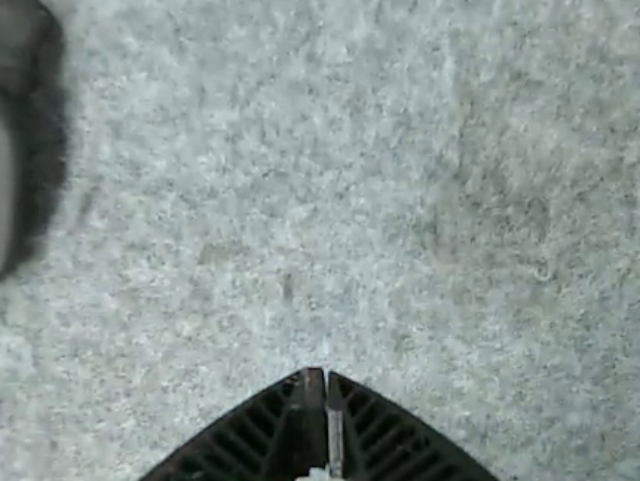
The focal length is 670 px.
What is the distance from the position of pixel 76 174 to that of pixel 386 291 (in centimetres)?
7.8

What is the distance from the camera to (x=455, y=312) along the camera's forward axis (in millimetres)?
165

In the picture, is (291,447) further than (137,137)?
No

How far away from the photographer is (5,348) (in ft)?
0.564

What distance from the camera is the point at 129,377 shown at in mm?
172

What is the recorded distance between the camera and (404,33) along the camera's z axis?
0.495ft

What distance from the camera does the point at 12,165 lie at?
0.155 meters

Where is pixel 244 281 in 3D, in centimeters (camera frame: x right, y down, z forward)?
(-1.8, 1.0, 16.5)

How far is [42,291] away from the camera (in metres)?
0.168

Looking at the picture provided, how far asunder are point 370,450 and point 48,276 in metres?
0.099

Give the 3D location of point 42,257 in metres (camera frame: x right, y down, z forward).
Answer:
(-0.067, 0.004, 0.166)

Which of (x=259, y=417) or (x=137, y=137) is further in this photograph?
(x=137, y=137)

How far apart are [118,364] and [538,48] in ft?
0.412

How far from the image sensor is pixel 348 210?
16.0cm

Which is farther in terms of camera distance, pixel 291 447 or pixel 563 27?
pixel 563 27

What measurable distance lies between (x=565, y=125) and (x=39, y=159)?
4.75 inches

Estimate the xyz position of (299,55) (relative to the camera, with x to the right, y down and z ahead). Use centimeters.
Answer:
(-0.5, -4.1, 15.3)

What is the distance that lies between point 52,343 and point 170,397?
0.104 ft

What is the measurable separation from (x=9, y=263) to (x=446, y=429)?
0.115 metres

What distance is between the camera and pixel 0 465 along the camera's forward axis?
0.591 ft

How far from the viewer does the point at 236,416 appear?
114mm
